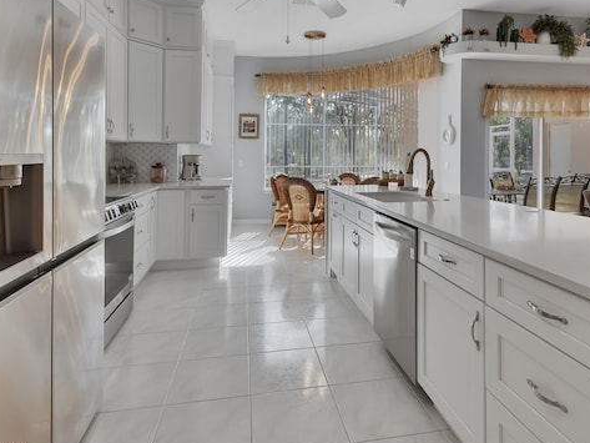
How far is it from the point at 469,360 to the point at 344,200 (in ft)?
6.74

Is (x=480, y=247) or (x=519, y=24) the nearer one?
(x=480, y=247)

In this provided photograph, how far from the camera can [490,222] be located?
5.97ft

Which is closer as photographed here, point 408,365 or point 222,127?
point 408,365

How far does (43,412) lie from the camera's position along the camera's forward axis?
4.47 feet

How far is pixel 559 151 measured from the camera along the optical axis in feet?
18.5

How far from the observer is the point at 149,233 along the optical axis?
415cm

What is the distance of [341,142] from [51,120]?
6.51 metres

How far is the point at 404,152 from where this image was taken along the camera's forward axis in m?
6.77

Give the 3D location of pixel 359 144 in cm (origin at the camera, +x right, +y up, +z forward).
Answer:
(115, 136, 748)

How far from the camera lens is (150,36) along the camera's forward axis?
4.56 metres

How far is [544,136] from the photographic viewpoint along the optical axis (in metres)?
5.59

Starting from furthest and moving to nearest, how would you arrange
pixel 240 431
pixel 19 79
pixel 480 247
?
pixel 240 431
pixel 480 247
pixel 19 79

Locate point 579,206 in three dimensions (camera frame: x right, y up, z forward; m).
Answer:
(3.84, 0.20, 5.56)

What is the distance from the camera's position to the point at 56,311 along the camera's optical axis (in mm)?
1449

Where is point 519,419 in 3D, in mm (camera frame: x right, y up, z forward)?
(634, -559, 1189)

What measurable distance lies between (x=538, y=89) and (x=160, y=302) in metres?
5.29

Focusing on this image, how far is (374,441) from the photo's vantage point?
5.71 ft

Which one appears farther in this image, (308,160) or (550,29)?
(308,160)

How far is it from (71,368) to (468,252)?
4.76 ft

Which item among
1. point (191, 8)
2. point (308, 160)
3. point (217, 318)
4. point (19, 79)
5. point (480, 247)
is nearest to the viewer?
point (19, 79)

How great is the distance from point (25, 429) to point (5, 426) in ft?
0.40

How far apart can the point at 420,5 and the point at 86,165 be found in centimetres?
467
